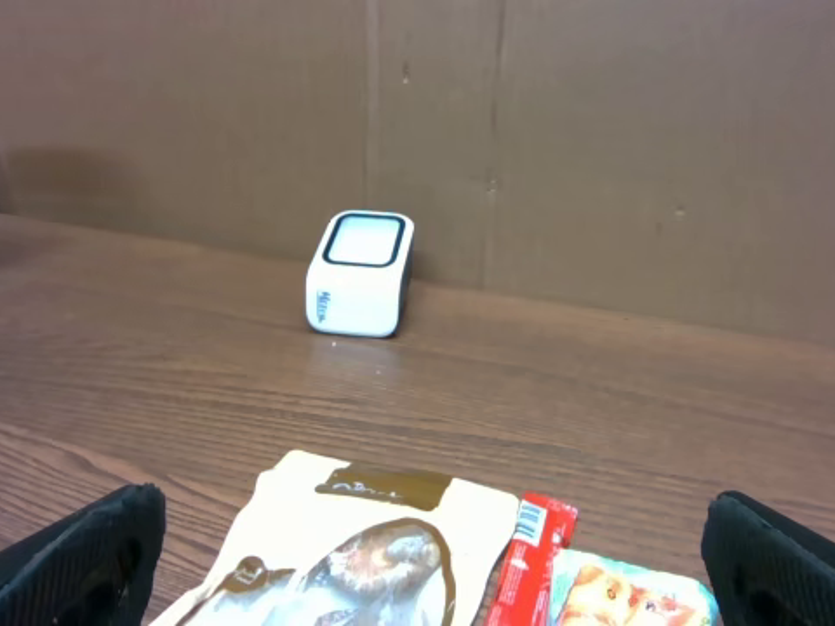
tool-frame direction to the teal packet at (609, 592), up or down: down
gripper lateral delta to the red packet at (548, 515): 6 centimetres to the right
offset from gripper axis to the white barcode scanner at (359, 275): 7 centimetres to the left, 11 centimetres down
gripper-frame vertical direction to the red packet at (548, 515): down
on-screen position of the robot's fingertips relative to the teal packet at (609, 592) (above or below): above
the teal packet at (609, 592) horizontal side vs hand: right
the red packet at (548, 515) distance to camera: 33 centimetres
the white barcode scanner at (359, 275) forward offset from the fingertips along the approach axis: 41 centimetres
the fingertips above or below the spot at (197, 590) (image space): above
